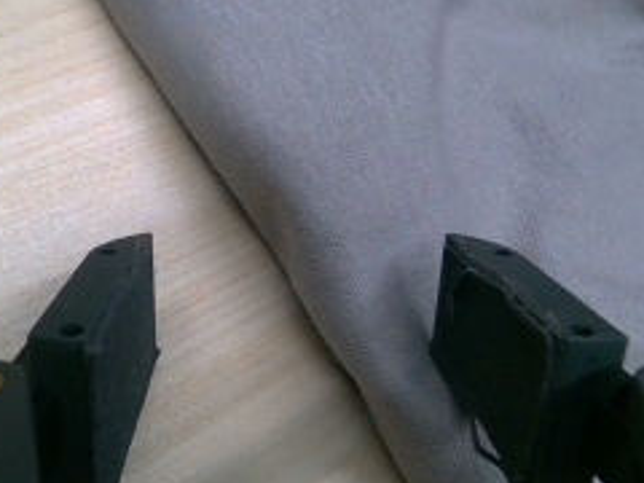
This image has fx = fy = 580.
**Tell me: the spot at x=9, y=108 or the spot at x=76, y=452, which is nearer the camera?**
spot at x=76, y=452

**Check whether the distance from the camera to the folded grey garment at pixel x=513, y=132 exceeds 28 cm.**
no

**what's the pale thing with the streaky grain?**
wooden surface

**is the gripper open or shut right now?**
open

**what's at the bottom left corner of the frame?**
a black gripper finger

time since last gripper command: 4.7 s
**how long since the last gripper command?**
The last gripper command was 4.7 s ago.

